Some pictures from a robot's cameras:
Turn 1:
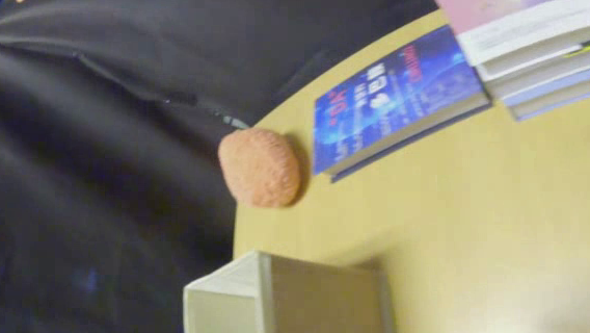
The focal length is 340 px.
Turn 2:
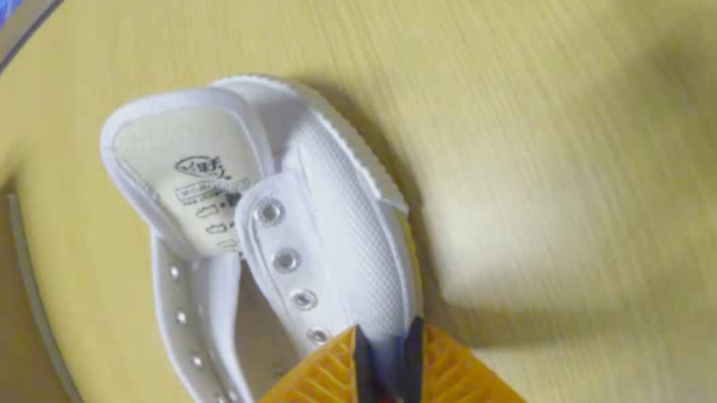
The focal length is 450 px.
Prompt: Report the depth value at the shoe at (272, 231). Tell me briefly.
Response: It's 15.5 cm away.

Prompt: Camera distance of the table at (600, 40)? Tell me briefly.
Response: Estimated at 15.0 cm.

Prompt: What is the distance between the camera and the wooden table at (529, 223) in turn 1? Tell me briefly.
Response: 25.6 cm, roughly.

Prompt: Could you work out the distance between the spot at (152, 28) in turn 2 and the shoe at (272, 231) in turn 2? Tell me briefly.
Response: ~19.6 cm

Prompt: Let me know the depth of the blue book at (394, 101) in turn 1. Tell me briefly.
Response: Around 42.2 cm.

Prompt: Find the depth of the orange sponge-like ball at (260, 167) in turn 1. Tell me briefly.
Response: 53.0 cm or so.

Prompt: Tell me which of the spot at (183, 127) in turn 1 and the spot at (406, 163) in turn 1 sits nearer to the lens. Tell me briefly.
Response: The spot at (406, 163) in turn 1, it seems.

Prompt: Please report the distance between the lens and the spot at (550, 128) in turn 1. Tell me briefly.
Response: Its depth is about 27.5 cm.

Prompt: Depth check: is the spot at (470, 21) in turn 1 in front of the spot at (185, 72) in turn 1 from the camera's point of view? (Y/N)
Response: Y

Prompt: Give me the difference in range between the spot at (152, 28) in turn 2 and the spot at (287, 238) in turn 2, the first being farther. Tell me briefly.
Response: My estimate is 9.3 cm.

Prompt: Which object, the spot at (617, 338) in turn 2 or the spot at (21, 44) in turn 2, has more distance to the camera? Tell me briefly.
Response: That would be the spot at (21, 44) in turn 2.

